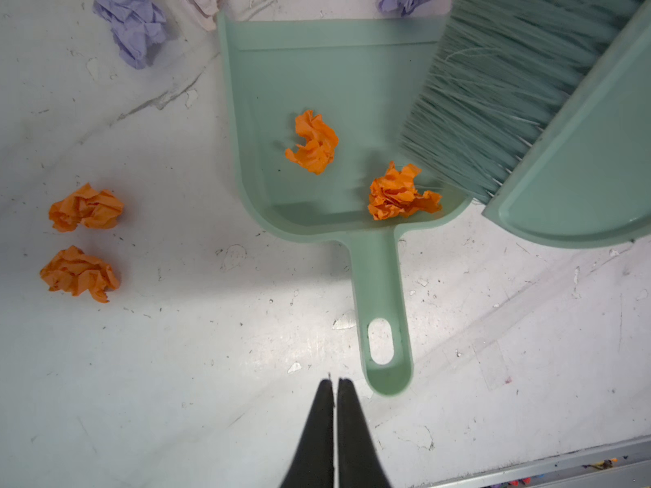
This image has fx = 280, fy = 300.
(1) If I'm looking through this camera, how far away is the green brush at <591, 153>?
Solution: About 10.5 cm
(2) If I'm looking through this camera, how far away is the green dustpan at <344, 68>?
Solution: About 17.3 cm
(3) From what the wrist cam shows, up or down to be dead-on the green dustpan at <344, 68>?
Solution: Up
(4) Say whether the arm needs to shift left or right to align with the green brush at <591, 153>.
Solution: Right
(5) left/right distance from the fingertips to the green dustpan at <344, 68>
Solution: 0.6 cm right
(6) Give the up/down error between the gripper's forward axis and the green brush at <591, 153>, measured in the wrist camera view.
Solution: 6.8 cm up
